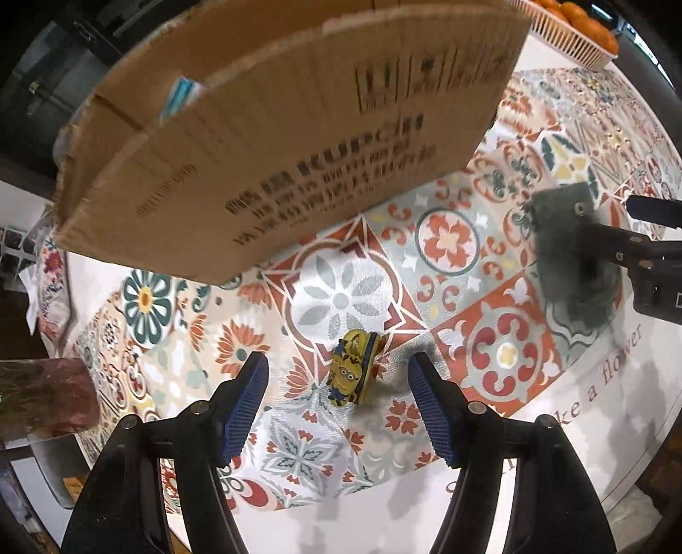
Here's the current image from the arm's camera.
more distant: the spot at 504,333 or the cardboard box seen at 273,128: The spot at 504,333
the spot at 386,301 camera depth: 18.5 cm
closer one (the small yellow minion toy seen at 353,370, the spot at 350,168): The spot at 350,168
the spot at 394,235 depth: 18.9 cm
